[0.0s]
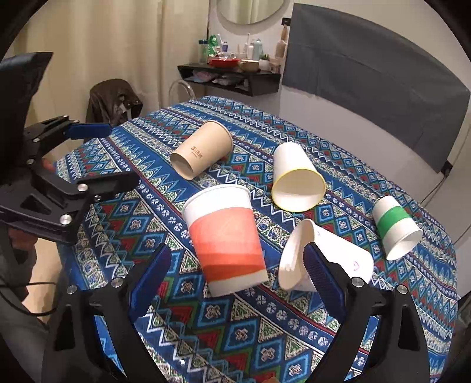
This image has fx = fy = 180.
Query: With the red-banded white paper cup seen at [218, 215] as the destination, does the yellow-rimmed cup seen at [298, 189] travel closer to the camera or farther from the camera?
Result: closer
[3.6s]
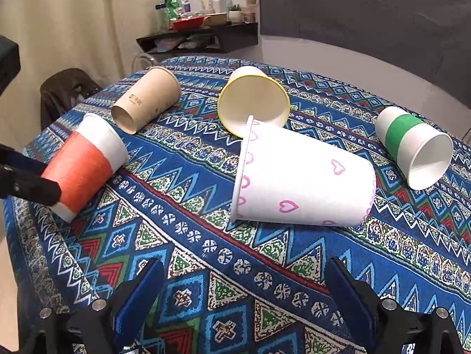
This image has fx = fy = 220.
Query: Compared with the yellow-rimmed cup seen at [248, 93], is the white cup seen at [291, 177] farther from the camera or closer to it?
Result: closer
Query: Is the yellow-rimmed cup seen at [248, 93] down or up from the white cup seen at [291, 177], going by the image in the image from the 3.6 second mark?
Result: up
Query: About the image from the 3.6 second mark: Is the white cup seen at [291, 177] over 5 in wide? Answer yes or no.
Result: no
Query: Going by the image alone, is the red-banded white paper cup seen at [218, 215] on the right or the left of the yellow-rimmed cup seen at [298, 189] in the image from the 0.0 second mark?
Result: left
